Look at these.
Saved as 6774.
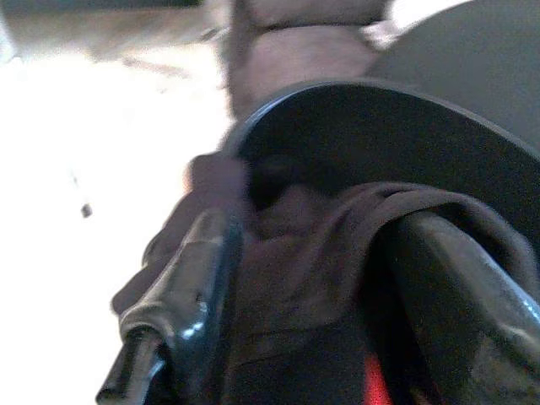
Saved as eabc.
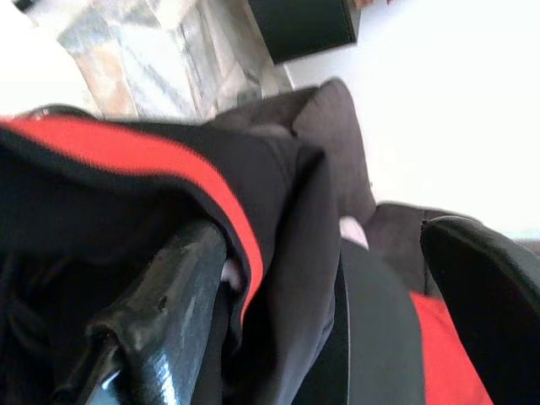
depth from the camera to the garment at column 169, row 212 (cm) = 9.5
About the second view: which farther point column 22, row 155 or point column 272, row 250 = point column 272, row 250
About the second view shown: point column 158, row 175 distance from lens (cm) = 8.6
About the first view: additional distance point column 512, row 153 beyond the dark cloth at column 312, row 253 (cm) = 21.5
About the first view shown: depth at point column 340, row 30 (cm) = 86.7
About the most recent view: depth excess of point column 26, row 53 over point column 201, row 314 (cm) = 64.1
